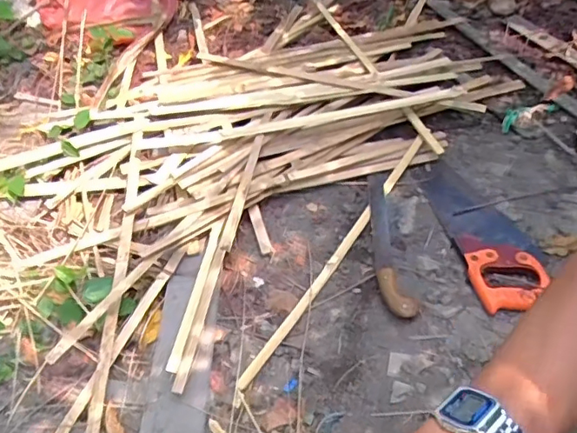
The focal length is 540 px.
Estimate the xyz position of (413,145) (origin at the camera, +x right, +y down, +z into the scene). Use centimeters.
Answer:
(24.4, -13.9, 106.7)

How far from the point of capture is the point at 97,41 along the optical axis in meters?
1.352

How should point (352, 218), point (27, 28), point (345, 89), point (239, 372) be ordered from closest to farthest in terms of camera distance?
point (239, 372) → point (352, 218) → point (345, 89) → point (27, 28)

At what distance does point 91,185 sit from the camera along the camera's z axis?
108.3 cm

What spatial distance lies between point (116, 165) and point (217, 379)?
19.20 inches

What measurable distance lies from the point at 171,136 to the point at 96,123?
0.209 metres

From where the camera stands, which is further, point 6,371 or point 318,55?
point 318,55

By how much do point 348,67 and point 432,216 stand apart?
41.7 centimetres

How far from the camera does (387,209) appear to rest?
1002 mm

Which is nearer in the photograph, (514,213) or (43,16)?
(514,213)

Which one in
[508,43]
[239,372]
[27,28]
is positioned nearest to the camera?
[239,372]

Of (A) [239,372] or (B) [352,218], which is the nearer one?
(A) [239,372]

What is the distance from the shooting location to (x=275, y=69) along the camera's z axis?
1192 mm

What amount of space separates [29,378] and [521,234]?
2.777 ft

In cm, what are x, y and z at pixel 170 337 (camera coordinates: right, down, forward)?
(-19.6, 20.1, 90.7)

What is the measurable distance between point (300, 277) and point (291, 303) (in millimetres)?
55

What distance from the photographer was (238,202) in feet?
3.089

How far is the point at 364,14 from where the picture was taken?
4.402 ft

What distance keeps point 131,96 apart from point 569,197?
0.913 metres

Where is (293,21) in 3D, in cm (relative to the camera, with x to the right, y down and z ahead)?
(1.2, -50.2, 137.9)

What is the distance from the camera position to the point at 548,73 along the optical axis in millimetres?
1167

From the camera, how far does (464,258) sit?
36.25 inches

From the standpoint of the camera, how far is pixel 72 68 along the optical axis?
133.2cm
